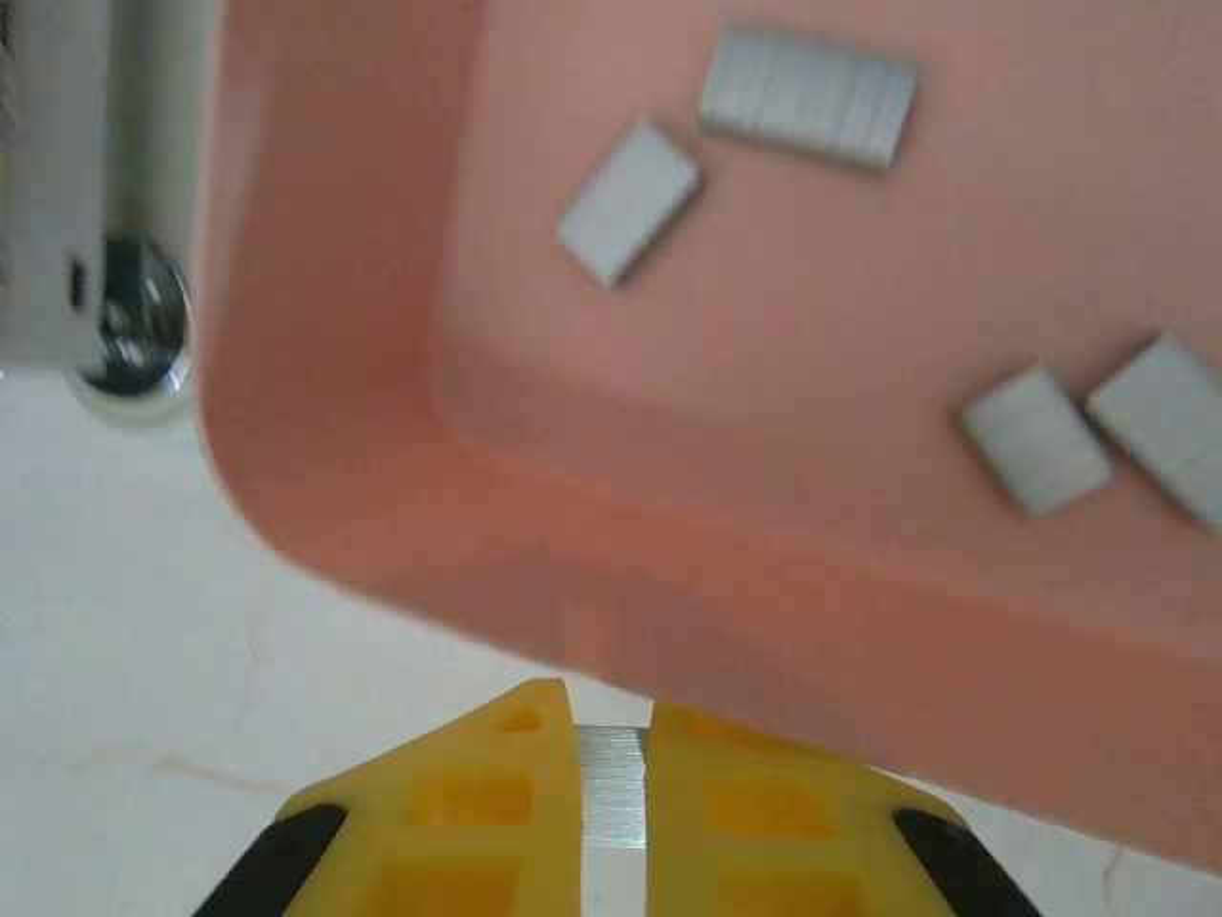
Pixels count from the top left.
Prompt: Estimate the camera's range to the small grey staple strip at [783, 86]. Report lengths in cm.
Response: 9.8 cm.

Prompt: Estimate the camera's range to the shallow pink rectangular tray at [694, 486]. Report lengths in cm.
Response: 11.5 cm.

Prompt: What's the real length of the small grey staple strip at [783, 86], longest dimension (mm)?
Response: 26 mm.

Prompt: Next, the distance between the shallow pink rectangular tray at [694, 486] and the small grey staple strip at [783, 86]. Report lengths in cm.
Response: 5.7 cm.

